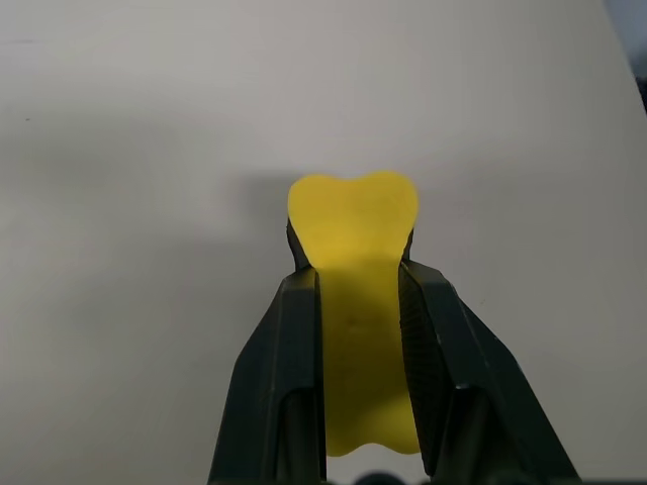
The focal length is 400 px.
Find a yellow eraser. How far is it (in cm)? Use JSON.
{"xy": [354, 253], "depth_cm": 9.7}
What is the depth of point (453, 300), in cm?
7.5
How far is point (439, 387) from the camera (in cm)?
6.6
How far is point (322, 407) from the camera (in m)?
0.068
